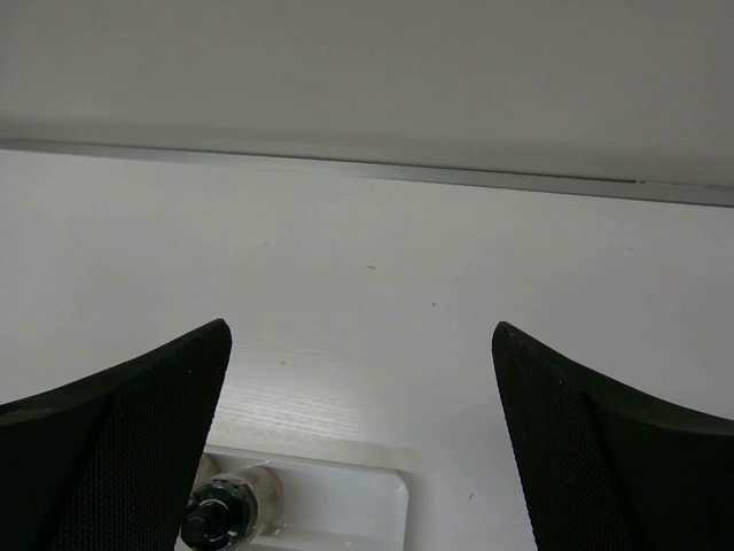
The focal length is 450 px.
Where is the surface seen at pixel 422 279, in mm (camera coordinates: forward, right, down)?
(535, 54, 9)

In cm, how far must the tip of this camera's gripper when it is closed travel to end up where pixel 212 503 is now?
29.4

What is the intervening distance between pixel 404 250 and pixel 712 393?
368mm

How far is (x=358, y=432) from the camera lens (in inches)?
19.08

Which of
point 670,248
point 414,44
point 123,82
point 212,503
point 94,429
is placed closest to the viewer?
point 94,429

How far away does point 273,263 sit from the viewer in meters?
0.554

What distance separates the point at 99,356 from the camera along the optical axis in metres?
0.531

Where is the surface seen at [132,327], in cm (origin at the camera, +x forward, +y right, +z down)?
(54.0, -29.6, 6.7)

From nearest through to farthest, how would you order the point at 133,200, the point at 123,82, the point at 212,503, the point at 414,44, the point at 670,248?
the point at 212,503 → the point at 414,44 → the point at 123,82 → the point at 670,248 → the point at 133,200

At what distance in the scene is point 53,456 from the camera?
6.9 cm

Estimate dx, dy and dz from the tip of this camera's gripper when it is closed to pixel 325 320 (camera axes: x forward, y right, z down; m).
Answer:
(0.377, -0.055, 0.038)

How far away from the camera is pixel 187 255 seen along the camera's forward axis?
0.566 m

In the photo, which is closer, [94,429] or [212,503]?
[94,429]

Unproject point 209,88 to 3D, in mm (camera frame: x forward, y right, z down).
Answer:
(493, -185, -202)

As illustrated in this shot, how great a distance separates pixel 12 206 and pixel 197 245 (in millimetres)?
281

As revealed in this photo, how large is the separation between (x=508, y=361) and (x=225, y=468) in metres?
0.445

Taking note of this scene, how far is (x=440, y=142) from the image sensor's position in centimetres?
54.8

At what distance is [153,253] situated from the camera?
1.871 ft

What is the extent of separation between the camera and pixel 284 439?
19.20 inches

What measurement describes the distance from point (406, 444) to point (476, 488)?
0.083 m

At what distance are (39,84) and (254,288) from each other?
0.342 metres

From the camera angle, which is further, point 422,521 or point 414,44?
point 422,521

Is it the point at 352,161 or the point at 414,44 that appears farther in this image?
the point at 352,161

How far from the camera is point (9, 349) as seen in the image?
54.1 centimetres

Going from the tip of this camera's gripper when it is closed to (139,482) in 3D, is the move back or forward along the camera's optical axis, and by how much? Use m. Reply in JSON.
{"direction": "back", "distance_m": 0.056}

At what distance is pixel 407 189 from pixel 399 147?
5.4 cm

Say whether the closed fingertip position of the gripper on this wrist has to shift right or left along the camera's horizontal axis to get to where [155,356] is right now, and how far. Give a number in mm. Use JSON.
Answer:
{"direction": "left", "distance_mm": 47}
